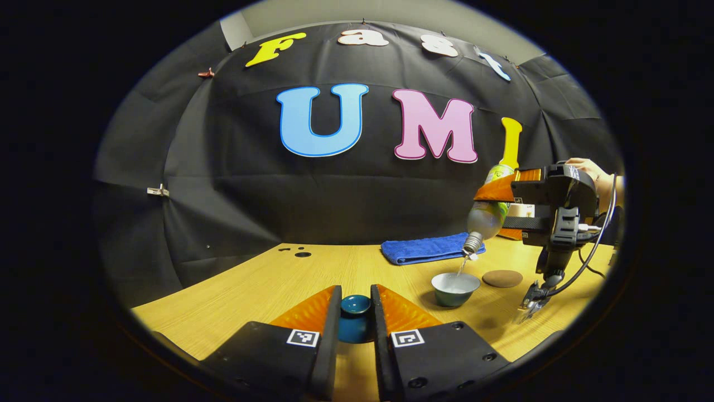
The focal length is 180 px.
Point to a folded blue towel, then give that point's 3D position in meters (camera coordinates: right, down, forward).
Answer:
(427, 248), at (0.207, 0.153, 0.494)

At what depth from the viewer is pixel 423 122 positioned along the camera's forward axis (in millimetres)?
569

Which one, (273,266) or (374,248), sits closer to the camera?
(273,266)

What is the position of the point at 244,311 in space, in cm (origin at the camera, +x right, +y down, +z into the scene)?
(-17.4, 18.6, 18.3)

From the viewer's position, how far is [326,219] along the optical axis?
616 millimetres

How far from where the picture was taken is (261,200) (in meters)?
0.57

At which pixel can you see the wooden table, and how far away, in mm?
[268,279], 319 mm

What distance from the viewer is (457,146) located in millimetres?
584

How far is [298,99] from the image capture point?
505mm

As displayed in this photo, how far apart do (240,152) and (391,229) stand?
641 mm

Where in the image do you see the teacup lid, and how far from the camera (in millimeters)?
(355, 318), 93 millimeters

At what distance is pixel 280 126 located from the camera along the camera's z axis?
51.8 centimetres

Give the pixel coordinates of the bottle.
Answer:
(486, 215)

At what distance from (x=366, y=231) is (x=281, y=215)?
1.038 ft

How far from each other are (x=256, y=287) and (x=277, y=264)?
14.3 cm

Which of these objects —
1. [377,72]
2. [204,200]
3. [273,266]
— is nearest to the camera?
[273,266]

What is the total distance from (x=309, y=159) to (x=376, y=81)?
17.25 inches

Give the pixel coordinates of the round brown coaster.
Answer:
(502, 278)

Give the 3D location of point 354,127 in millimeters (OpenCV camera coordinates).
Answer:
(-12, -289, 546)

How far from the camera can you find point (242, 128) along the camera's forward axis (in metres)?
0.50

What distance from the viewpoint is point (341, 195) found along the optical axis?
1.964 ft
